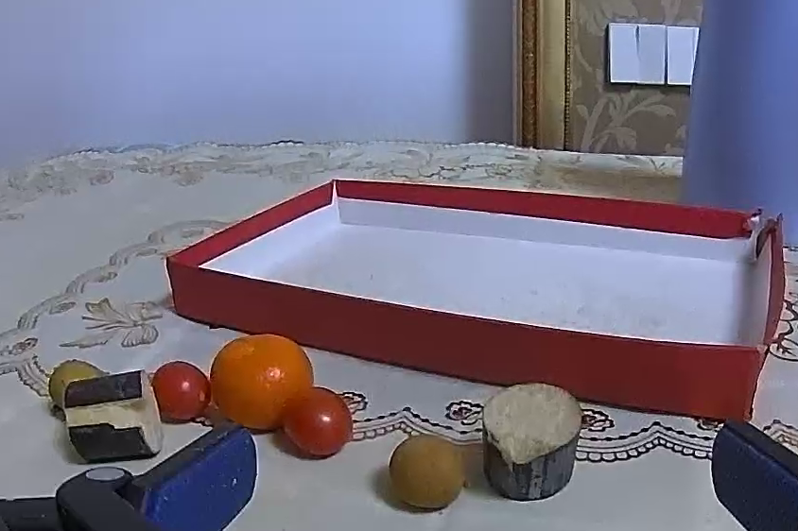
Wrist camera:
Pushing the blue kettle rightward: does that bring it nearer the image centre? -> No.
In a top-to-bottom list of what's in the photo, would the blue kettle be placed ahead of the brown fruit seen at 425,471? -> Yes.
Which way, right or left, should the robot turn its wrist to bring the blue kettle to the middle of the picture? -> Right.
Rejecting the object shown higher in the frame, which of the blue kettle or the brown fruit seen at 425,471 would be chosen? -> The brown fruit.
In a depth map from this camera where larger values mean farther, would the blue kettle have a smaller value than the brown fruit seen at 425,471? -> No.
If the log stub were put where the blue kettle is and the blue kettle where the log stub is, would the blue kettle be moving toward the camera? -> Yes.
